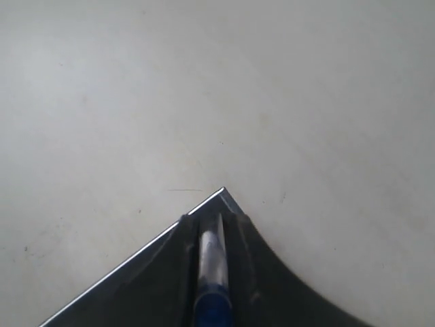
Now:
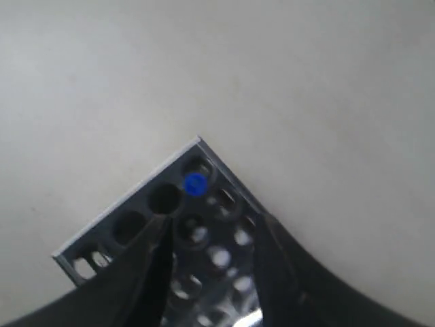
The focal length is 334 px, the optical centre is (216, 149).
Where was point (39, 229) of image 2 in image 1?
[31, 267]
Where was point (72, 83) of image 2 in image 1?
[89, 105]
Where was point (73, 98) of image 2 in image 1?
[87, 121]
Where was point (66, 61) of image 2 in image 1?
[85, 80]
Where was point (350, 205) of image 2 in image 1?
[393, 275]
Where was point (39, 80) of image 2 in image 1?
[54, 98]
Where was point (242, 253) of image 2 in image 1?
out of view
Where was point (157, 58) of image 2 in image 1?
[184, 86]
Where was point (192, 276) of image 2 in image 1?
out of view
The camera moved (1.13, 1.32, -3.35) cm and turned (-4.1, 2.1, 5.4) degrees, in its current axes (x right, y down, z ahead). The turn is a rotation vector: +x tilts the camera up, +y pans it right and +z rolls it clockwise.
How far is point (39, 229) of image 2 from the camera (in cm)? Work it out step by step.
Same point in image 1: (31, 267)
Lens distortion: small
Without the rotation = (31, 267) rotated by (4.1, -2.1, -5.4) degrees = (30, 260)
Shift in y = 260 - 229 = 31 px
Pixels from centre = 260 - 149 = 111 px
Depth = (focal length × move down - pixels from centre × move ahead) / shift = (334 × 1.32 - 111 × (-3.35)) / 31 = (440.88 - (-371.85)) / 31 = 812.73 / 31 = 26.2 cm
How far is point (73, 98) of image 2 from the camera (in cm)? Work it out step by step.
Same point in image 1: (87, 121)
Lens distortion: small
Without the rotation = (87, 121) rotated by (4.1, -2.1, -5.4) degrees = (68, 109)
Shift in y = 109 - 98 = 11 px
Pixels from centre = 109 - 149 = -40 px
Depth = (focal length × move down - pixels from centre × move ahead) / shift = (334 × 1.32 - (-40) × (-3.35)) / 11 = (440.88 - 134) / 11 = 306.88 / 11 = 27.9 cm
